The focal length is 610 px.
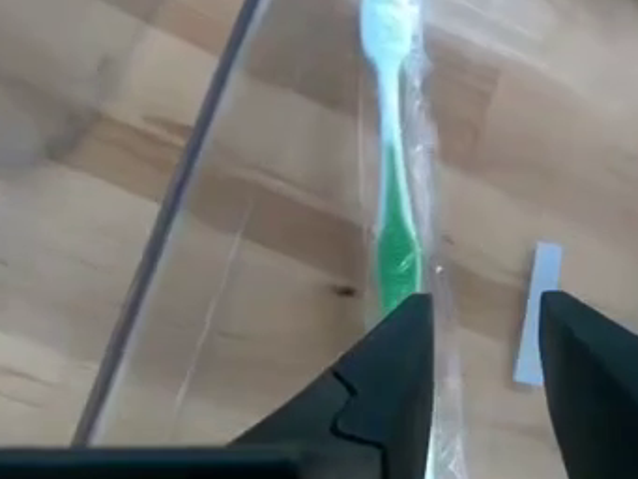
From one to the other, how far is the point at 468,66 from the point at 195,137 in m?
0.086

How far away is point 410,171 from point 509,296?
0.051 meters

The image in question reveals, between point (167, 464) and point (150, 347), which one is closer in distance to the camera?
point (167, 464)

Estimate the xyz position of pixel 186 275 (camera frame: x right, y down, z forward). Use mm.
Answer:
(-34, 9, 174)

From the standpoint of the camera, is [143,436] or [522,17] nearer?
[143,436]

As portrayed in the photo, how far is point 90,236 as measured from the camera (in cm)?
17.1

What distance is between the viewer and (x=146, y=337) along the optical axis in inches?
6.74

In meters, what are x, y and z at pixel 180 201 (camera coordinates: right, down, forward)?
(-0.036, -0.011, 0.174)

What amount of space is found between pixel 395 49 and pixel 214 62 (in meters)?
0.053

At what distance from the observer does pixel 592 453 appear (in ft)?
0.247

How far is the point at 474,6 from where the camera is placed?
0.619 feet

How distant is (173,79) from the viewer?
175 millimetres

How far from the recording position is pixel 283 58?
0.180 meters

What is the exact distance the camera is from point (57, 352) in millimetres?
168

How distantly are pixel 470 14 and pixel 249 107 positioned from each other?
0.077 metres

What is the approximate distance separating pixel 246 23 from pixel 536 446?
6.14 inches

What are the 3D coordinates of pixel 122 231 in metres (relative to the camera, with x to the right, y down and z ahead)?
(-0.050, -0.003, 0.172)

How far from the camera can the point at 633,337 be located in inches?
3.09

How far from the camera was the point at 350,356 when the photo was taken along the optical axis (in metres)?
0.079

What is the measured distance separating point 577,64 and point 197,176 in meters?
0.128

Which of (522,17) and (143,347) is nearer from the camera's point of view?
(143,347)

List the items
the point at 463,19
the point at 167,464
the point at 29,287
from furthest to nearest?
1. the point at 463,19
2. the point at 29,287
3. the point at 167,464

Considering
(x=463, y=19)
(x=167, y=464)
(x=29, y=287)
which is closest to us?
(x=167, y=464)
